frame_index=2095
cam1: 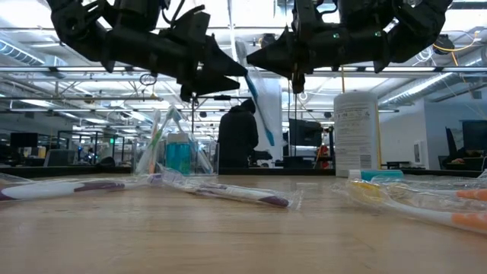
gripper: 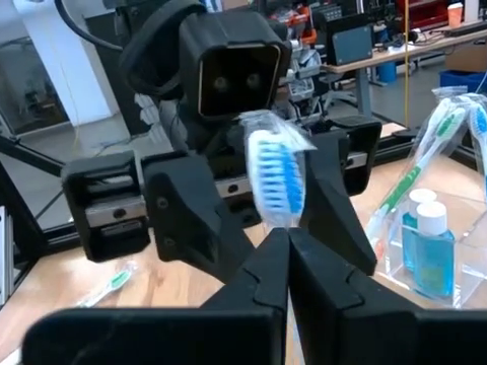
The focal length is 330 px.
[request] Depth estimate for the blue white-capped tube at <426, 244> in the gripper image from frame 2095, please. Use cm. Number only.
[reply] 27.9
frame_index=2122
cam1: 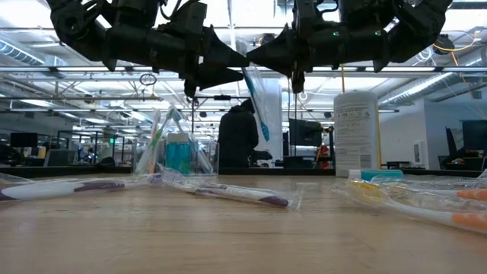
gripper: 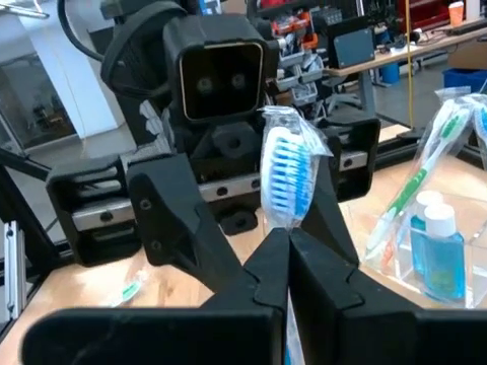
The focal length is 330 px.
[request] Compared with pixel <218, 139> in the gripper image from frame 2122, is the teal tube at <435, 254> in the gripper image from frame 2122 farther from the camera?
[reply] Yep.
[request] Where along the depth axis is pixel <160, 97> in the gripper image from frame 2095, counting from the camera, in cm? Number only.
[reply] 23.8
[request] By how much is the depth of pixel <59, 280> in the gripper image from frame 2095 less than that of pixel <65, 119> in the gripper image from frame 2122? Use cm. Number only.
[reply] 412.5
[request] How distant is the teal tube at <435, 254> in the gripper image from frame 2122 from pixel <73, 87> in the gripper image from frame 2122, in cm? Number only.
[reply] 518.3
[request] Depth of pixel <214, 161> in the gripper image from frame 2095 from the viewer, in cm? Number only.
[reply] 18.4
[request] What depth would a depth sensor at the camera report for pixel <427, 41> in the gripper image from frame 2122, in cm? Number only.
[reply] 208.4
